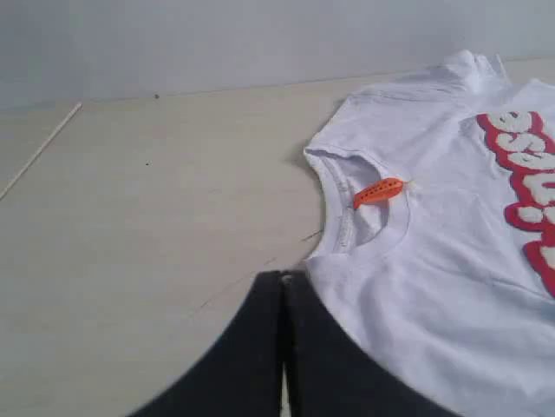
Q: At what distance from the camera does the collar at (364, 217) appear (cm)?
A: 39.0 cm
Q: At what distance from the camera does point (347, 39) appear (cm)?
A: 63.5 cm
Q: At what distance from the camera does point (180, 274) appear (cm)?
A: 36.8 cm
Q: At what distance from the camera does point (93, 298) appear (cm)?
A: 35.9 cm
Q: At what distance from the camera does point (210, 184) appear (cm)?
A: 47.2 cm
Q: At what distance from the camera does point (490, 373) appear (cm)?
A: 26.8 cm
